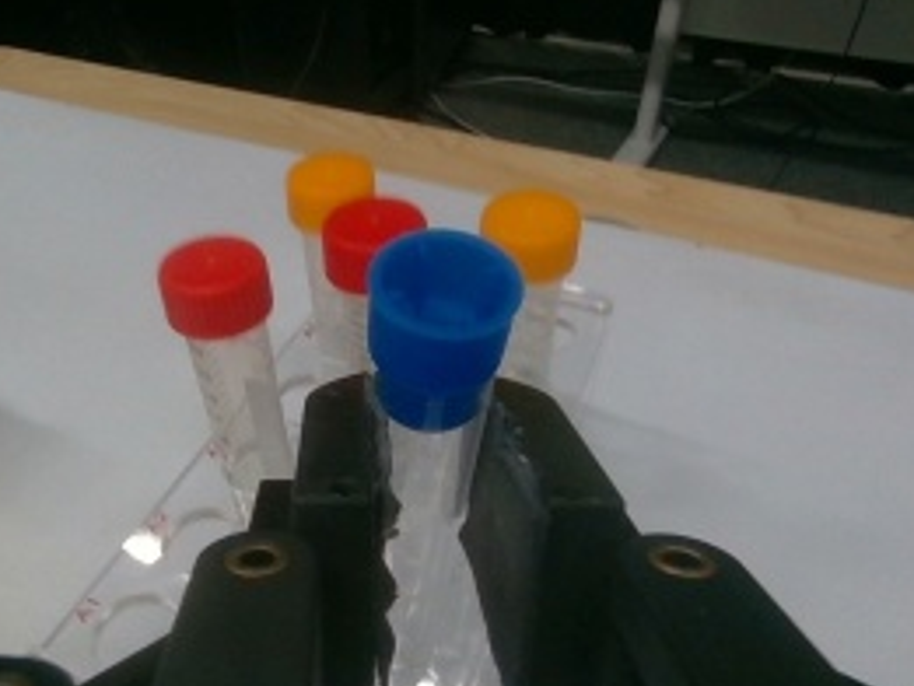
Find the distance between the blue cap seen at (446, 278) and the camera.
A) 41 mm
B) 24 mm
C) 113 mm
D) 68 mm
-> D) 68 mm
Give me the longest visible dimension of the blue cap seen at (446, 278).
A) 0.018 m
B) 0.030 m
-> A) 0.018 m
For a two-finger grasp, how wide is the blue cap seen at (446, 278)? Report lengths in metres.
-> 0.012 m
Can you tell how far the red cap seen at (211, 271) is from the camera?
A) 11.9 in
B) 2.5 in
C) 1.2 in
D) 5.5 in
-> D) 5.5 in
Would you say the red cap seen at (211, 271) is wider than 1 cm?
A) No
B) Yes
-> B) Yes
